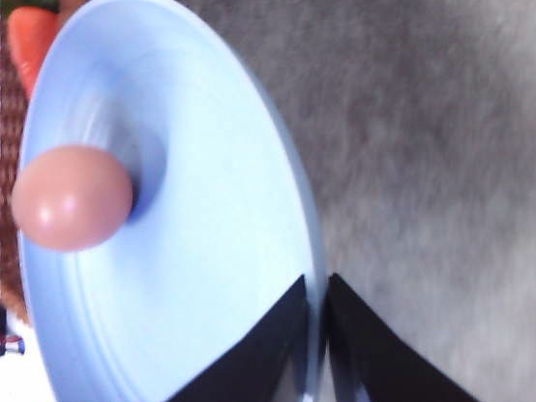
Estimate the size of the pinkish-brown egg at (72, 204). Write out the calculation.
Actual span ~ 4.3 cm
Edges: (72, 145), (72, 250)
Span in the image = 250 - 145 = 105 px
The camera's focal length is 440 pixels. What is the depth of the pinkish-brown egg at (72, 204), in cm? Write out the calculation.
Distance from the camera = focal length * actual span / span in the image = 440 * 4.3 / 105 = 18.0 cm
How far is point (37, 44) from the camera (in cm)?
27.8
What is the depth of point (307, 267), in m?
0.106
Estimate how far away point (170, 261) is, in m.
0.186
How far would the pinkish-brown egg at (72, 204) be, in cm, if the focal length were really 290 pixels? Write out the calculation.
Distance from the camera = focal length * actual span / span in the image = 290 * 4.3 / 105 = 11.9 cm
